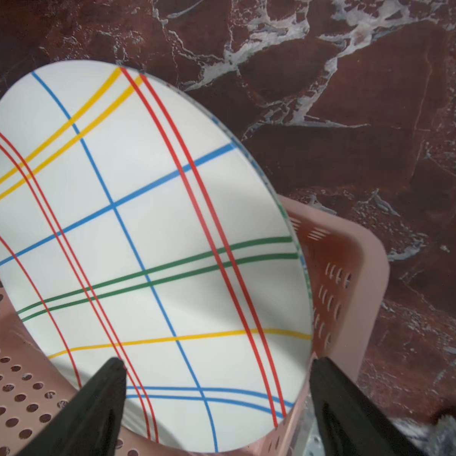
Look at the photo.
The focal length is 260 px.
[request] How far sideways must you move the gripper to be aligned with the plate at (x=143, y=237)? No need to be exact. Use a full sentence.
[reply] For the fingers to line up with the plate, the hand should shift 0.04 m to the left.
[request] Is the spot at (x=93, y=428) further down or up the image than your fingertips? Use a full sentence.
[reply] In the image, the spot at (x=93, y=428) appears further down.
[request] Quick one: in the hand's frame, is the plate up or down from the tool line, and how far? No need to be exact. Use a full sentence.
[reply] In the tool frame, the up-or-down offset from the tool line to the plate is 0.02 m up.
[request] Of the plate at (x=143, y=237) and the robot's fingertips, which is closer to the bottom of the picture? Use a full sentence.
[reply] The robot's fingertips are closer to the bottom edge than the plate at (x=143, y=237).
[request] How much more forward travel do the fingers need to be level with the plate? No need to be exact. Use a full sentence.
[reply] The forward offset of the plate from the gripper's fingertips along the approach axis is 0.05 m.
